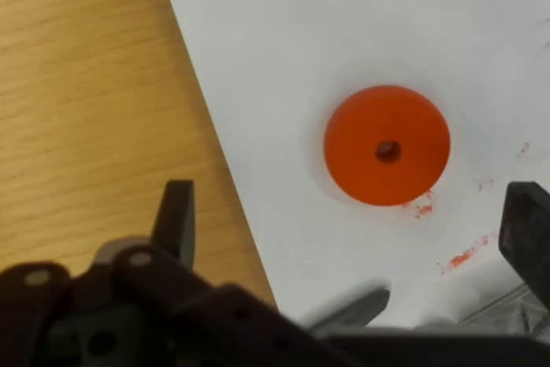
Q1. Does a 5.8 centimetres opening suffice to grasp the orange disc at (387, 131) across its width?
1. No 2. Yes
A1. 2.

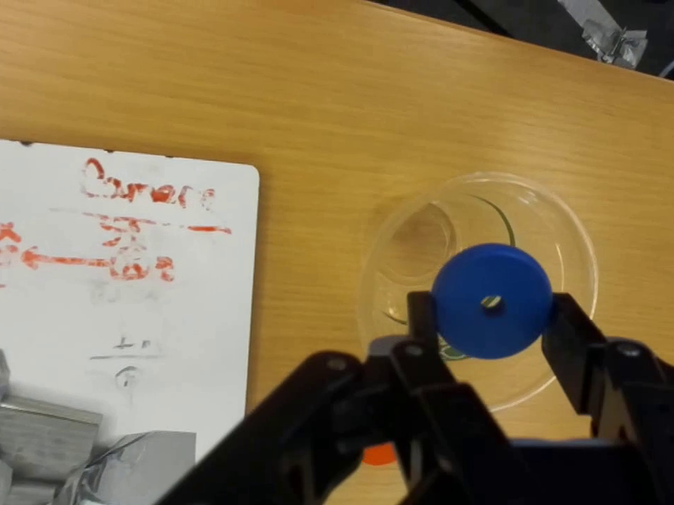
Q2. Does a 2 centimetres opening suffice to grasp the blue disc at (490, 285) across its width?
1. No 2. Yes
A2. 1.

